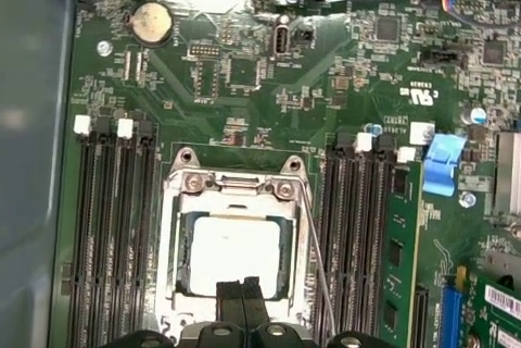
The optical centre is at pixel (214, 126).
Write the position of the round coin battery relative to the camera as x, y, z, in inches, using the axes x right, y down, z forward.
[-1.2, -2.0, 8.5]
